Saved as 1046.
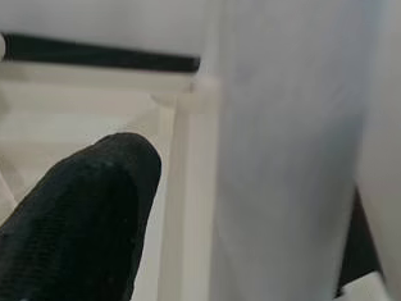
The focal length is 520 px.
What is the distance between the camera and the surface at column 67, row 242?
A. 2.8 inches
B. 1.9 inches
A
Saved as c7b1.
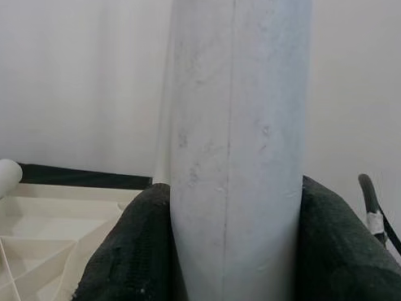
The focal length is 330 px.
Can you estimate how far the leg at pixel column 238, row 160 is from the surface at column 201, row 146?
0.3 inches
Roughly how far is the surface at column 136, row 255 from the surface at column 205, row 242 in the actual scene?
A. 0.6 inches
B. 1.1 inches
A
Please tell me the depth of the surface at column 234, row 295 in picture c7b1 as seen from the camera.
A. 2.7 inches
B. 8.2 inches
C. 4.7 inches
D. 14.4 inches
A
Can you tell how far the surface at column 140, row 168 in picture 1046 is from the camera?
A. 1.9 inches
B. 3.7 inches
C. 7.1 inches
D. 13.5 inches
B
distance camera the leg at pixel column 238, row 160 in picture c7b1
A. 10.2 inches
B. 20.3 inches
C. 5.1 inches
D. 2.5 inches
D
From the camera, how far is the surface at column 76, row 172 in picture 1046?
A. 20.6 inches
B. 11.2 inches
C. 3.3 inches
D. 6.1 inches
C
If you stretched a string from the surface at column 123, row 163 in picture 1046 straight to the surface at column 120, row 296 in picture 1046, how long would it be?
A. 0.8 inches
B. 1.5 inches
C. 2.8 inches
A
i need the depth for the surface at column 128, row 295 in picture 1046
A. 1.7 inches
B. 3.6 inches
B
